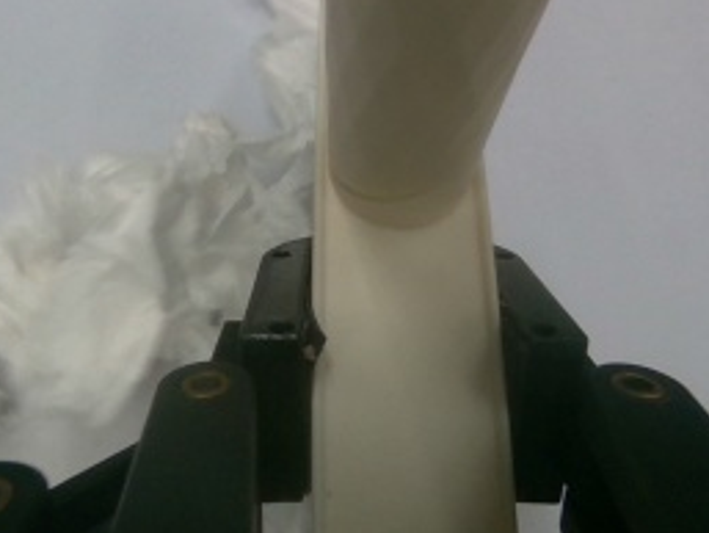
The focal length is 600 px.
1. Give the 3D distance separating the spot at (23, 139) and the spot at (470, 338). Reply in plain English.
Around 5.9 inches.
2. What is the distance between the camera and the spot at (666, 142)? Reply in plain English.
Estimated at 9.9 inches.
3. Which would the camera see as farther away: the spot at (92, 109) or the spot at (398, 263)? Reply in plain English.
The spot at (92, 109), it's more distant.
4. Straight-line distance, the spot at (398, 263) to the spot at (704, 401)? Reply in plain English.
I get 6.8 inches.
